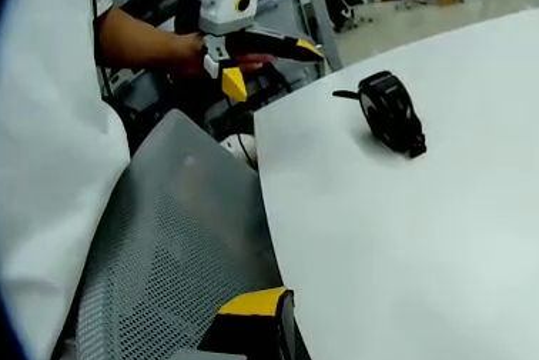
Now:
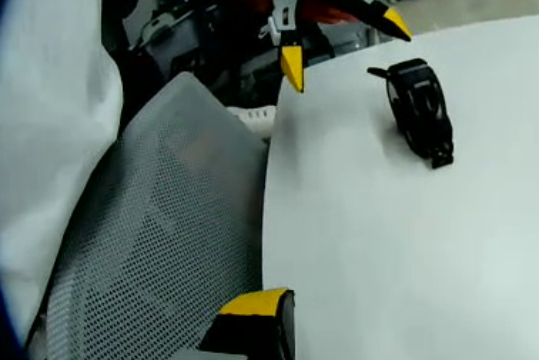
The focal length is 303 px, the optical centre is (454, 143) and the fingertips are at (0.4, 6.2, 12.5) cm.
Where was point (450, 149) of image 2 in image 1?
[423, 140]
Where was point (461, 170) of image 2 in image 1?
[434, 157]
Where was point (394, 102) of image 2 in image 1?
[368, 110]
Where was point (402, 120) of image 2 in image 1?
[377, 126]
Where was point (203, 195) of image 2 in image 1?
[209, 214]
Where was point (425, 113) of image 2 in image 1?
[398, 113]
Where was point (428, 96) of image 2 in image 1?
[399, 98]
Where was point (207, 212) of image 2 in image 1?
[215, 229]
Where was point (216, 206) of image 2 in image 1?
[221, 223]
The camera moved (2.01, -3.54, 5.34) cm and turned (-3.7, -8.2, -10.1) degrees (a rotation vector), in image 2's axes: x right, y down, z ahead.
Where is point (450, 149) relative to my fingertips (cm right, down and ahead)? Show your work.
Same point in image 1: (423, 140)
Lens distortion: small
With the camera's turn undone = (423, 140) rotated by (3.7, 8.2, 10.1) degrees = (469, 119)
Parallax in y = 119 - 149 = -30 px
Pixels from centre = 119 - 143 = -24 px
Depth = (focal length · move down - pixels from centre · move ahead) / parallax = (303 · (-3.54) - (-24) · 5.34) / (-30) = (-1072.62 - (-128.16)) / (-30) = -944.46 / (-30) = 31.5 cm
Right of the camera = (x - centre x) · depth / focal length = (450 - 454) · 31.5 / 303 = -0.4 cm
Down from the camera = (y - centre y) · depth / focal length = (149 - 143) · 31.5 / 303 = 0.6 cm
Offset = (right, down, depth) - fingertips = (-0.4, 0.6, 31.5) - (0.4, 6.2, 12.5) = (-0.8, -5.6, 19.0) cm
Between the fingers? no
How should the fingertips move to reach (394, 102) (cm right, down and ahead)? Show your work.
Same point in image 1: (368, 110)
Lens distortion: too large to triangulate
Estimated depth ≈ 33.3 cm
Right of the camera ≈ -6.8 cm
Down from the camera ≈ -4.7 cm
Offset = (right, down, depth) - fingertips = (-6.8, -4.7, 33.3) - (0.4, 6.2, 12.5) = (-7.2, -10.9, 20.8) cm
Between the fingers? no
